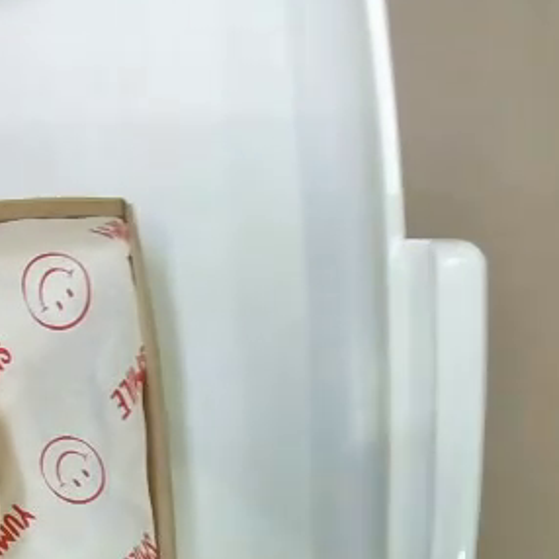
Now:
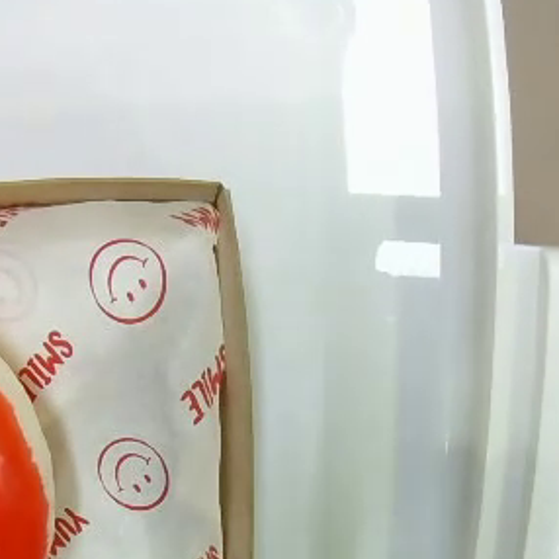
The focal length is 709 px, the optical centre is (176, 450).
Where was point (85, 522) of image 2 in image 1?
[31, 517]
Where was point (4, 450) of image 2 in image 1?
out of view
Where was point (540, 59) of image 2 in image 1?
[438, 62]
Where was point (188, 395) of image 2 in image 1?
[116, 394]
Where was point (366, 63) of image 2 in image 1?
[268, 78]
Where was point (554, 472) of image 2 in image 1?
[456, 450]
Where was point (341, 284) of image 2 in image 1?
[252, 285]
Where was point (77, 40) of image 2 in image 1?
[5, 71]
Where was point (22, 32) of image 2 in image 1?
out of view
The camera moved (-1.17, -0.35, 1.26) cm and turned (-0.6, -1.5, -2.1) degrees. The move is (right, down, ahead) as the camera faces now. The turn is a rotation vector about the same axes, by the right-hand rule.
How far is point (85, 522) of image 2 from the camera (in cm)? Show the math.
Match in image 1: (31, 517)
Lens distortion: small
With the camera's turn undone = (31, 517) rotated by (0.6, 1.5, 2.1) degrees = (48, 504)
Parallax in x = 48 - 85 = -37 px
Pixels from centre = 48 - 176 = -128 px
Depth = (focal length * move right - pixels from centre * move ahead) / parallax = (709 * (-1.17) - (-128) * 1.26) / (-37) = (-829.53 - (-161.28)) / (-37) = -668.25 / (-37) = 18.1 cm
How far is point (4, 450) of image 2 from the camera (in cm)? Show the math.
Match in image 1: out of view, so can't triangulate
Estimated depth ~ 13.9 cm
